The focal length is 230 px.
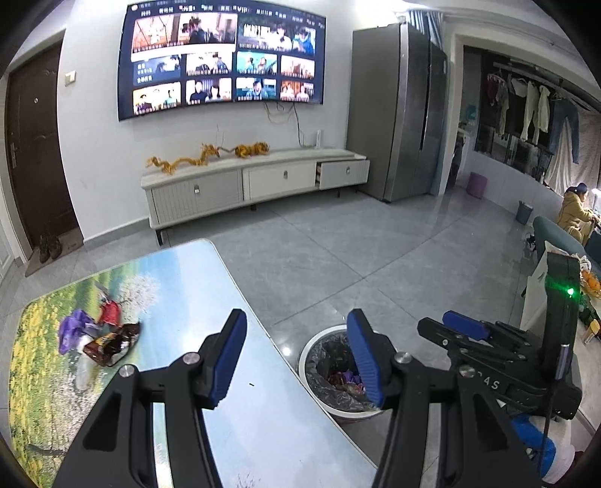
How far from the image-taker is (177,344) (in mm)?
279

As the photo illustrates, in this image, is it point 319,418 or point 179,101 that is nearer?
point 319,418

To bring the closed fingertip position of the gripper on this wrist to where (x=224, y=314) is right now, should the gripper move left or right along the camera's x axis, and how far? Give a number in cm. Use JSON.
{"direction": "left", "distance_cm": 11.2}

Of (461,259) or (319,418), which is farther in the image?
(461,259)

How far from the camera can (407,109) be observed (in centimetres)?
146.8

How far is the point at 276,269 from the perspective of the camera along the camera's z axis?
115.0 centimetres

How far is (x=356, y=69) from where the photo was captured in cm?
160.7

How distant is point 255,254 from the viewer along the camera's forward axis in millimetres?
1250

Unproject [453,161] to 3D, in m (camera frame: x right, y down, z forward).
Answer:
(2.202, -1.283, 2.519)

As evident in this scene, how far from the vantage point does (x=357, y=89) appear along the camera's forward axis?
5.608 feet

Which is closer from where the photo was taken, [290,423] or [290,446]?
[290,446]

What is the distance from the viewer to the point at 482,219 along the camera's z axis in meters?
1.972

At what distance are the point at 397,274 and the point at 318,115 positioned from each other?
59.35 inches

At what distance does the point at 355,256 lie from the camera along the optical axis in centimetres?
127.7

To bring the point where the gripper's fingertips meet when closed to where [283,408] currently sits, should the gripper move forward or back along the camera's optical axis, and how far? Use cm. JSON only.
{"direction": "forward", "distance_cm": 9.2}

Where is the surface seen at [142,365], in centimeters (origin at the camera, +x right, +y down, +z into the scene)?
(-21.6, 15.7, 24.0)

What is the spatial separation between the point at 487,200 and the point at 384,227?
8.990 ft

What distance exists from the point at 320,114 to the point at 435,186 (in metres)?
1.601

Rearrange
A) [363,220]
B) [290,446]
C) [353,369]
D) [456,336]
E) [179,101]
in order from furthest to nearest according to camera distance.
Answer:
1. [363,220]
2. [179,101]
3. [353,369]
4. [290,446]
5. [456,336]

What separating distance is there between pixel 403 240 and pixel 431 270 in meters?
0.333

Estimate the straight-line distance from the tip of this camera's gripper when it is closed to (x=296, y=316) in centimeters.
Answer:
81.1

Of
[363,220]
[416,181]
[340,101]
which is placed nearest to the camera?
[363,220]

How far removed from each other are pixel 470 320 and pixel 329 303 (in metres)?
0.810

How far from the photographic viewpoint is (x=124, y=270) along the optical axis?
39.4cm

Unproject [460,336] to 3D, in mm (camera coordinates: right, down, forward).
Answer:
(132, 68, 144)

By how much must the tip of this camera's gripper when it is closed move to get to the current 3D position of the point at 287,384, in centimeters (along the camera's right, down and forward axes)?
(-1.2, 12.6, 11.8)

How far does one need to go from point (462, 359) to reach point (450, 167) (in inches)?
121.99
